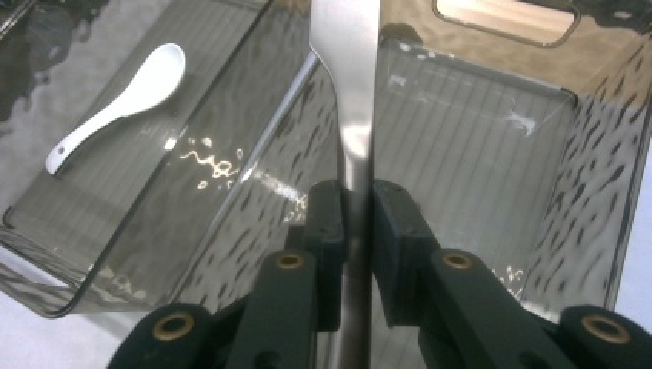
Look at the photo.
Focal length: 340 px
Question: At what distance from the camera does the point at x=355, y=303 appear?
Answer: 3.4 in

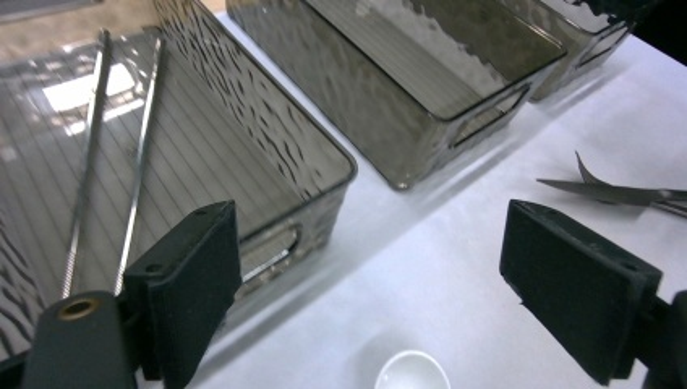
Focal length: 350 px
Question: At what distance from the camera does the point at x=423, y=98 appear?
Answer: 12.6 in

